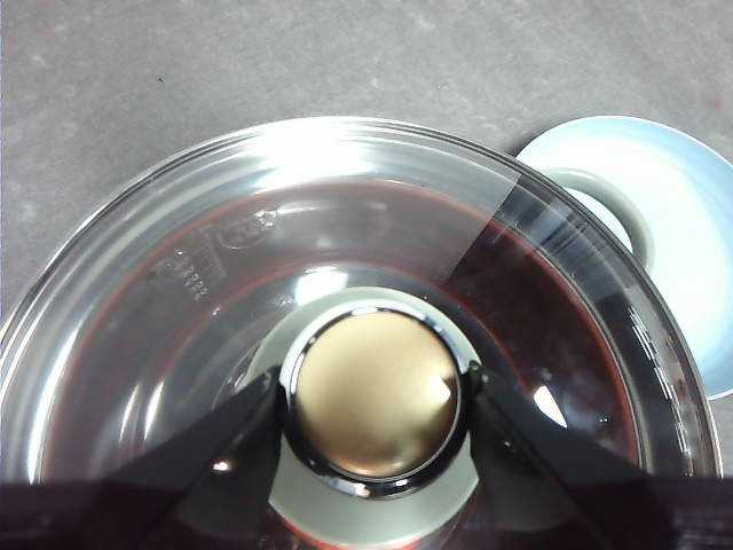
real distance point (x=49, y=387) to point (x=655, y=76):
47.7 centimeters
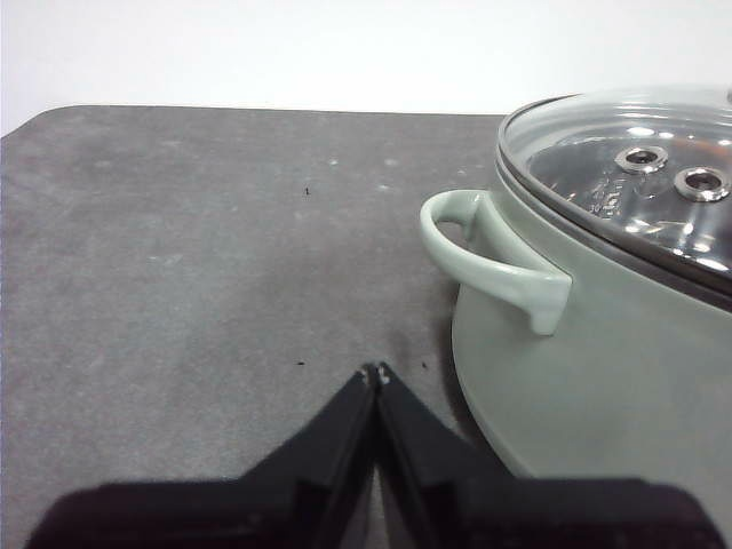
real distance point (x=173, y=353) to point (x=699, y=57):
78.4 centimeters
